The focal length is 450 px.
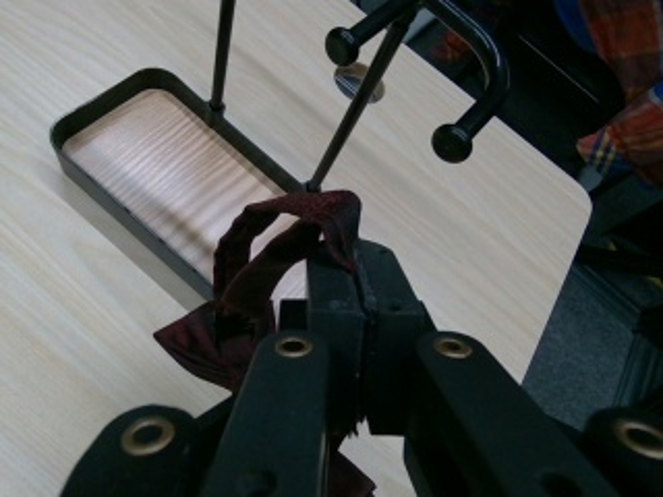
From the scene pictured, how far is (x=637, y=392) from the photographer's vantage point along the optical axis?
45.83 inches

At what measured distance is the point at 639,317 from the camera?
127.0cm

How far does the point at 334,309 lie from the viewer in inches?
3.15

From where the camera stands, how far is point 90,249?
27.5cm

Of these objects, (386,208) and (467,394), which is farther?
(386,208)

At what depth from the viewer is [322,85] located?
1.303 feet

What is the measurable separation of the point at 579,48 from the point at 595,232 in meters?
0.586

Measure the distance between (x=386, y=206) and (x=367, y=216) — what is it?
0.021 m

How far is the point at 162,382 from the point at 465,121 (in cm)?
21.7

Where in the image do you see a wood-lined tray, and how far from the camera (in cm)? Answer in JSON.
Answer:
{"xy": [148, 156], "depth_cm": 30.4}

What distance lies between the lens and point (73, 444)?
0.232 meters

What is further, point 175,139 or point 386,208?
point 386,208

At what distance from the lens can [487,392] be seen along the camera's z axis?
62 millimetres

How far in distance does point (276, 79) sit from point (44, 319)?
257mm

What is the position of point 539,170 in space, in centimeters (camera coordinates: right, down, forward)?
(20.1, -7.5, 44.7)

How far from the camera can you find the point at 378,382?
3.19 inches

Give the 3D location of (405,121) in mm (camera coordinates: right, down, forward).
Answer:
(66, -116, 412)

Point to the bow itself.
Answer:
(199, 346)

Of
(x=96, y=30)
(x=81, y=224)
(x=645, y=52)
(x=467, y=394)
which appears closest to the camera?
(x=467, y=394)
